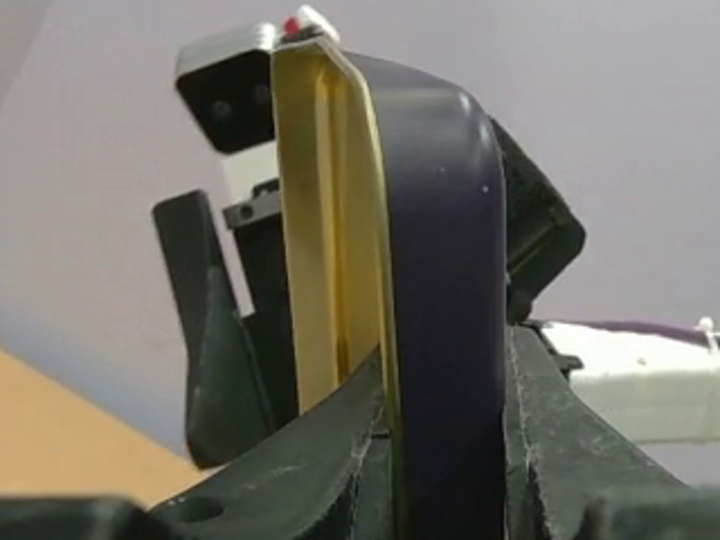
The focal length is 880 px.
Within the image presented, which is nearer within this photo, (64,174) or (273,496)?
(273,496)

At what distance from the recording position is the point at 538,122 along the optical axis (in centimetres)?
85.3

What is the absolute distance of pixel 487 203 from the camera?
98 mm

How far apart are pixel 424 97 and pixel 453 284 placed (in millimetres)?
22

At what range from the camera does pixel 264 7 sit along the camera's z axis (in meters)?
0.890

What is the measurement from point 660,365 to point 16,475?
1.885 feet

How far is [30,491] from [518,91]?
561 mm

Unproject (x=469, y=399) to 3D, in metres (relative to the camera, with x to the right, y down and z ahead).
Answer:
(0.013, 0.015, 0.100)

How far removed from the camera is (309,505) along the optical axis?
77 millimetres

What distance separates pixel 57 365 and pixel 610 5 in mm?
682

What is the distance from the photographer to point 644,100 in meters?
0.826

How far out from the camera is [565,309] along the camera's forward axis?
0.883 m

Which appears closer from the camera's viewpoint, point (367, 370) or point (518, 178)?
point (367, 370)

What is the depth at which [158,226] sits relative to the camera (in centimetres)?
35.4

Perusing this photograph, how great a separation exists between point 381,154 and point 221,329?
0.697ft

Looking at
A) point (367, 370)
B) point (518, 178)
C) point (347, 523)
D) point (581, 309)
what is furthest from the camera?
point (581, 309)

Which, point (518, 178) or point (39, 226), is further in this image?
point (39, 226)

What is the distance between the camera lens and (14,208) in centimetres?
98.0

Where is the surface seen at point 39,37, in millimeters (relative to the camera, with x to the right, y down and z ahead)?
(-321, -237, 944)

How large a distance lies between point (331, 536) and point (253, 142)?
12.18 inches

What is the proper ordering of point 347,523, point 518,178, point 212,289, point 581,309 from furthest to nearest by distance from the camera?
point 581,309 > point 518,178 > point 212,289 > point 347,523

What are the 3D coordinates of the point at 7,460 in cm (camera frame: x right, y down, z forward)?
(-29.6, 16.2, 80.8)

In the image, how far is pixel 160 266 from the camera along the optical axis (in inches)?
37.44
